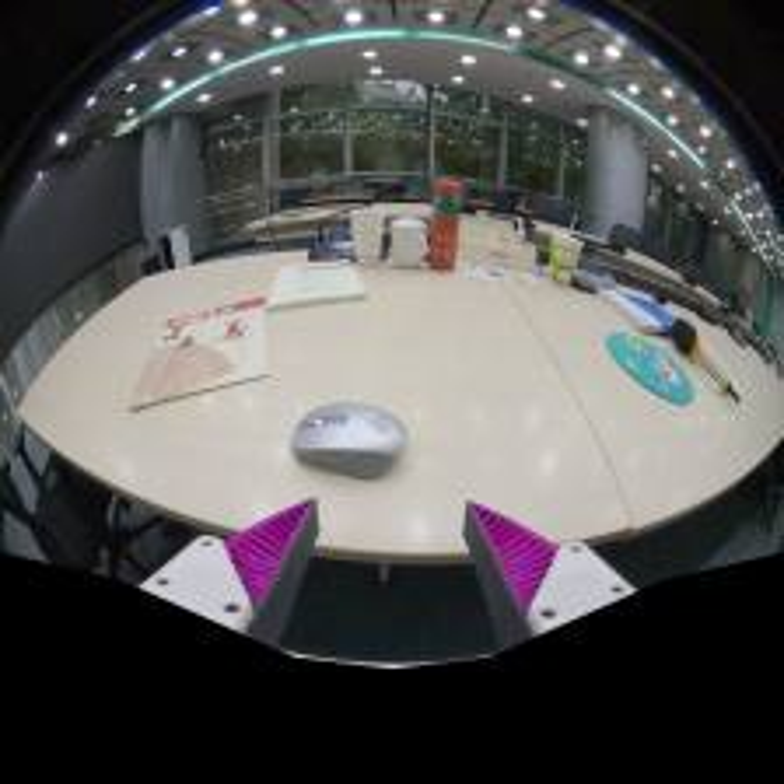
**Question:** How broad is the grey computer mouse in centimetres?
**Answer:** 5.9 cm

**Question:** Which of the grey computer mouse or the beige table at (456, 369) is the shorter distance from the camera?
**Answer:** the grey computer mouse

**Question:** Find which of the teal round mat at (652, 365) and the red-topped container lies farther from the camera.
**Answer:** the red-topped container

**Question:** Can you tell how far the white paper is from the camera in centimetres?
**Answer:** 56.9 cm

